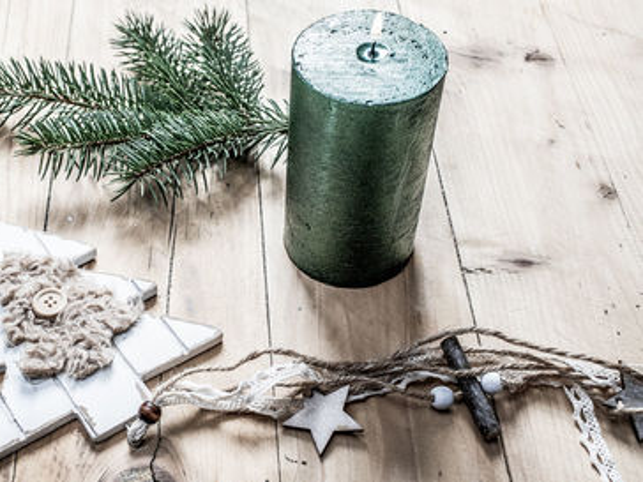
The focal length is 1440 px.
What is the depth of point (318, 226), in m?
0.728
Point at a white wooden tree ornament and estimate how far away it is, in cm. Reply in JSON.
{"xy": [64, 391], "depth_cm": 71.1}
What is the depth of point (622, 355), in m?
0.723
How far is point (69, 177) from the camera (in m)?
0.813
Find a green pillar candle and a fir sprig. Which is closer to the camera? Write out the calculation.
Green pillar candle: pixel (359, 145), depth ≈ 68.5 cm
Fir sprig: pixel (138, 108), depth ≈ 79.8 cm
Comparison: 68.5 < 79.8
Answer: green pillar candle
